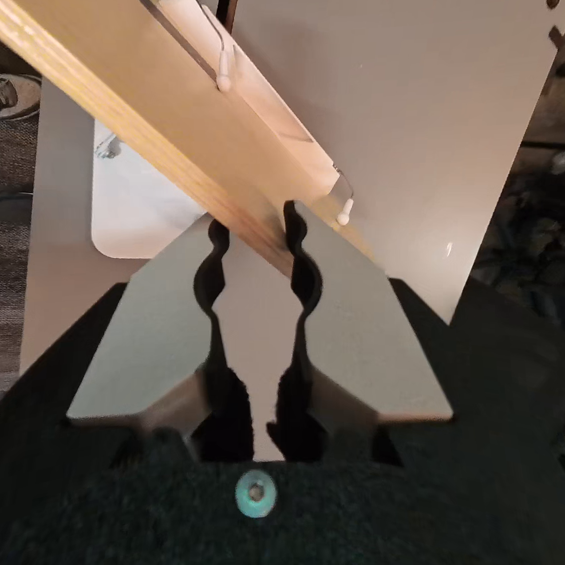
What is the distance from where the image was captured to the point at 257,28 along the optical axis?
0.388 meters

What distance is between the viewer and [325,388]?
72 millimetres

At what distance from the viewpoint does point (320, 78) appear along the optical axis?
448mm

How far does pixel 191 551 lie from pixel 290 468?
0.016 meters

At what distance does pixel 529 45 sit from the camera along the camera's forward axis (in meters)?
0.585

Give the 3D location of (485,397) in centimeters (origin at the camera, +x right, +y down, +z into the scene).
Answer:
(3.7, 2.1, 7.1)

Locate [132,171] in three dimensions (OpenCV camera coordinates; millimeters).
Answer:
(-172, -128, 388)

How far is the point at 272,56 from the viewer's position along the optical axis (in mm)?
408

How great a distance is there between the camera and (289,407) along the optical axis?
0.646 meters

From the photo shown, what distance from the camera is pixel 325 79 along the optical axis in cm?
45.1

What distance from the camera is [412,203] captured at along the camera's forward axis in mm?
609

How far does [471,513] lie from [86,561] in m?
0.049

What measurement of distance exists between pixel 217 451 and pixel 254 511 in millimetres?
562

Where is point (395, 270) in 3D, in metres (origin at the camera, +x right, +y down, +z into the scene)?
(0.200, -0.026, 0.653)

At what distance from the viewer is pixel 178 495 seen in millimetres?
52
